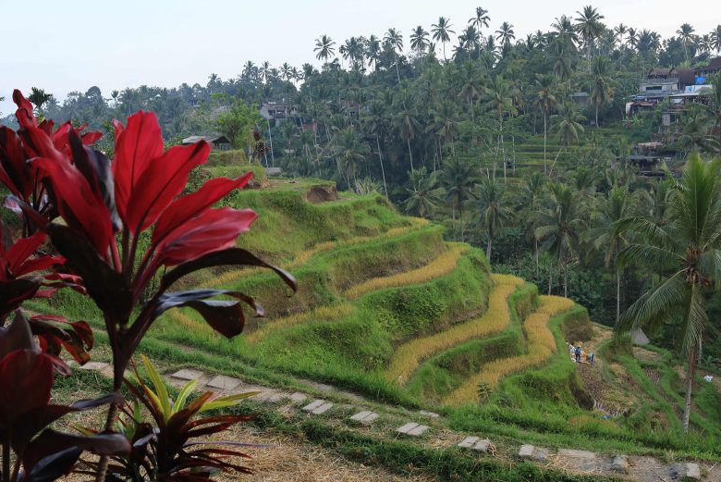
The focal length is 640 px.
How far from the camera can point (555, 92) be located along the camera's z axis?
154 ft

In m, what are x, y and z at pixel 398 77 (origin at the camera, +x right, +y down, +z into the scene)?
(4.01, -16.98, 66.00)

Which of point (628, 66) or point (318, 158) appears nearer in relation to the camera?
point (318, 158)

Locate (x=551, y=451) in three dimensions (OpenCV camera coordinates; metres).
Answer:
(1.60, 1.76, 5.30)

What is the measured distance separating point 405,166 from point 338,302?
35.2m

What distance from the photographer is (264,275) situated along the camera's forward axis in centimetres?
1568

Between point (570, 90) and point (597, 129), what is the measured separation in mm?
3981

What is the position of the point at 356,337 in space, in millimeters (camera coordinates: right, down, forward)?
(-88, 2340, 15739)

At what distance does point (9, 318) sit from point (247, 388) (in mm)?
3344

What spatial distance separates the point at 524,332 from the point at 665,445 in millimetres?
15493

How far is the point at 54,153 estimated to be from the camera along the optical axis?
1.80m

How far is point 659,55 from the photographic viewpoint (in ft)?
233

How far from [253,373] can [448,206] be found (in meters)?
35.8

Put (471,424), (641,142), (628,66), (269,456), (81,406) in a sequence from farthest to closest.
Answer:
(628,66), (641,142), (471,424), (269,456), (81,406)

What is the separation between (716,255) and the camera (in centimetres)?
1059

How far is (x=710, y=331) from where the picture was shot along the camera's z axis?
2701cm

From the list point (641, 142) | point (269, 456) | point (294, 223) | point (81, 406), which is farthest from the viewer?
point (641, 142)

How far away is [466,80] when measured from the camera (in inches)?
1840

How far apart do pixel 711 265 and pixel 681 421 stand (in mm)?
10281

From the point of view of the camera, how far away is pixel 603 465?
16.5 feet

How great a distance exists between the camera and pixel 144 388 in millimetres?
2735

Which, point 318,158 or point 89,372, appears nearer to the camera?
point 89,372

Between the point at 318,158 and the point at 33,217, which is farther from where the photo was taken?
the point at 318,158
